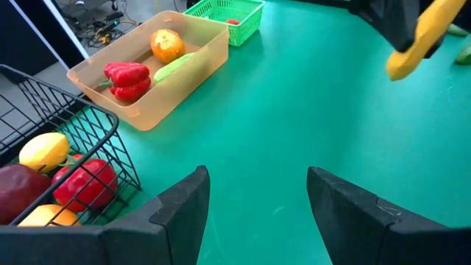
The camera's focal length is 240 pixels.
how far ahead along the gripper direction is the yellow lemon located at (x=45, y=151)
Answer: 21.2cm along the approach axis.
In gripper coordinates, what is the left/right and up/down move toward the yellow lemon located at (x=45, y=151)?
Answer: It's 28.7cm to the left and 8.2cm down in the gripper's frame.
